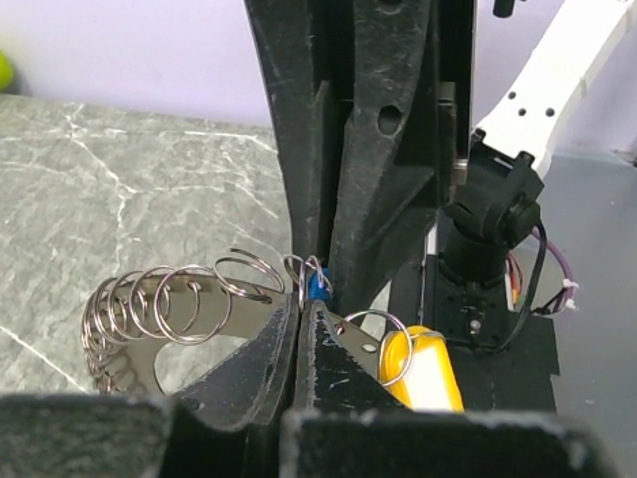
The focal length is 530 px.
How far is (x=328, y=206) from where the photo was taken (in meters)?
0.17

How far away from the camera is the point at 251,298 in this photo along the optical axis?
154 millimetres

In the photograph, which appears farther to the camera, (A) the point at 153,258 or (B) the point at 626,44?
(B) the point at 626,44

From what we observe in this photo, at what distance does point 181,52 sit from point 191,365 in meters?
0.49

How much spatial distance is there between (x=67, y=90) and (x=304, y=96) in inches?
31.67

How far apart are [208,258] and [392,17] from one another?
17.72 inches

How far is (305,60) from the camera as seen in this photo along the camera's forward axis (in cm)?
15.9

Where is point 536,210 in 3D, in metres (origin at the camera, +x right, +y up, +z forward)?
(0.186, 0.024, 0.450)

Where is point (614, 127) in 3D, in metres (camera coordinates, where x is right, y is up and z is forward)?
(0.406, 0.153, 0.722)

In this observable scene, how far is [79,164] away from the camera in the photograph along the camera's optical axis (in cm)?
68.3

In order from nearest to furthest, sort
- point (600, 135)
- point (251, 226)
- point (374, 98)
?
point (374, 98) → point (251, 226) → point (600, 135)

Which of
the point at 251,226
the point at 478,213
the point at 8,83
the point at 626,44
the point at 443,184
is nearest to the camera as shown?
the point at 443,184

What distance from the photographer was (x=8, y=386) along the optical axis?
447mm

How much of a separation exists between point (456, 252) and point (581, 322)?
0.459 ft

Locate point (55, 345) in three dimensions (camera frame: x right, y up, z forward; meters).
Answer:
(-0.237, -0.096, 0.478)

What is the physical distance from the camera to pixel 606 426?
0.43 meters

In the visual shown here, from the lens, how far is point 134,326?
0.556 ft

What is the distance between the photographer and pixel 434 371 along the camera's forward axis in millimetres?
152

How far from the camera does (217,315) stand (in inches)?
6.23

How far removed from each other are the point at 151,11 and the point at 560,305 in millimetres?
635

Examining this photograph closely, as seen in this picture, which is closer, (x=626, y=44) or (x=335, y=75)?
(x=335, y=75)

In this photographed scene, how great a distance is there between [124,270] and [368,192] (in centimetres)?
44.5

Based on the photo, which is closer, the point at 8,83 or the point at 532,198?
the point at 532,198
